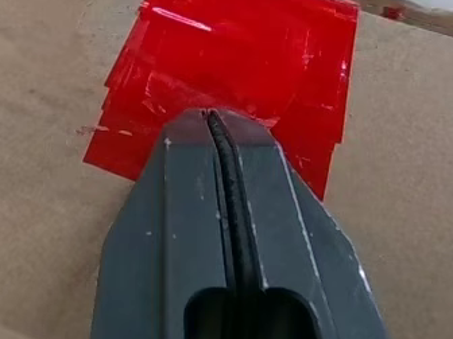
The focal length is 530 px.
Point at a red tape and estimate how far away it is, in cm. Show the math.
Pixel: (233, 58)
Edge pixels: (118, 56), (345, 108)
Size in pixels = √((345 − 118)² + (108 − 56)²) = 233 px
Actual size ≈ 4.9 cm
Distance = focal length × actual size / size in pixels = 530 × 4.9 / 233 = 11.1 cm
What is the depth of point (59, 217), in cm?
9.5
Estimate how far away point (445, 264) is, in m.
0.09
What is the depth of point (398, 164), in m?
0.10
